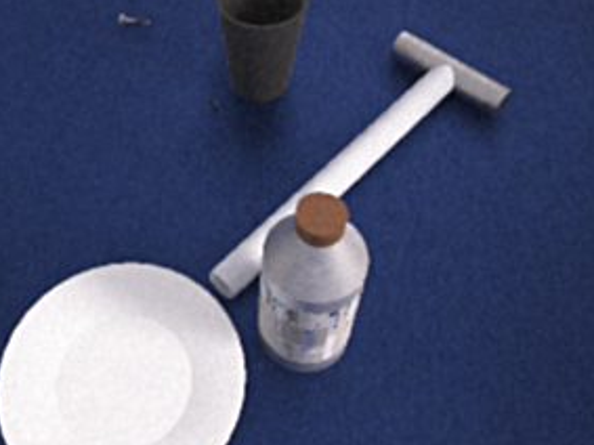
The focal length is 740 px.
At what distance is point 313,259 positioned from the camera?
0.438 metres

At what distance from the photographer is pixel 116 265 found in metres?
0.556

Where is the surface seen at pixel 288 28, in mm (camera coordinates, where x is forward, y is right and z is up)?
(592, -6, 158)

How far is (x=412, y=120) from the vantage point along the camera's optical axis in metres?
0.647

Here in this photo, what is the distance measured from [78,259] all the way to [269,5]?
28.0 centimetres

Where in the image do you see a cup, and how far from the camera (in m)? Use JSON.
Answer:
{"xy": [261, 47], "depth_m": 0.602}

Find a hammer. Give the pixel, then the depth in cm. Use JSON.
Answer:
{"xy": [372, 143], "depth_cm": 62.3}

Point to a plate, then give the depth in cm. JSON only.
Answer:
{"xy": [120, 387], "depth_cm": 52.1}

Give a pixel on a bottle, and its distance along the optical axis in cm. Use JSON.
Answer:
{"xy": [311, 284], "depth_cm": 44.5}

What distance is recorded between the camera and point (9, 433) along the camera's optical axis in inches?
19.14

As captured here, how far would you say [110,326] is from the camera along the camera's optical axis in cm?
54.3

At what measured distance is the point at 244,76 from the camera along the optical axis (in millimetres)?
644

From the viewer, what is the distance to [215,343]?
0.534 metres

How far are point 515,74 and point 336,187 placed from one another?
0.230m

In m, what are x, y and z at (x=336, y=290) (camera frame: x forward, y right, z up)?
(0.450, 0.022, -0.039)

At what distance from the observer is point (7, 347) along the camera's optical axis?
516mm
